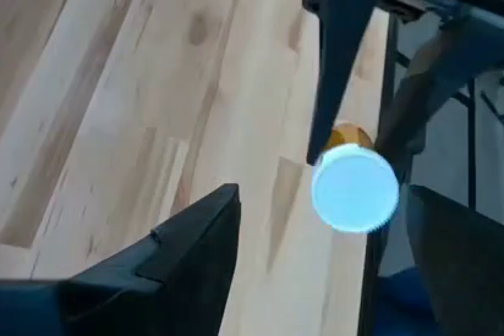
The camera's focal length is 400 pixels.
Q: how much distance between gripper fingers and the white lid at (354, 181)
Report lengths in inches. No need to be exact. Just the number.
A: 1
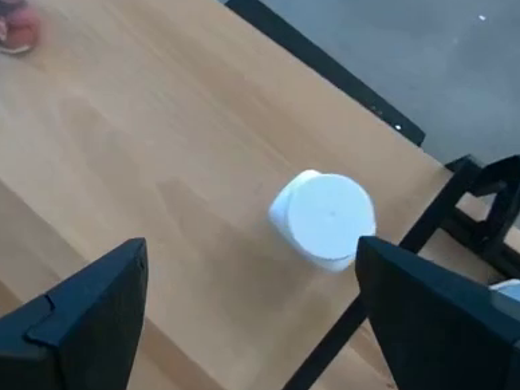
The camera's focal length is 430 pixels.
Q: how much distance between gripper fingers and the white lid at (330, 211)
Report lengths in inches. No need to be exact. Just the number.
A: 4
